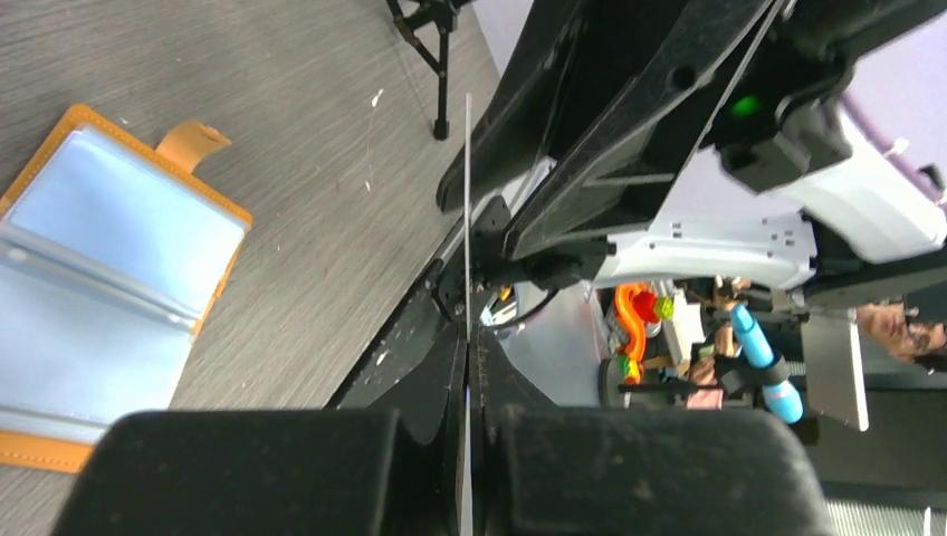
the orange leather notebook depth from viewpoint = 23.3cm
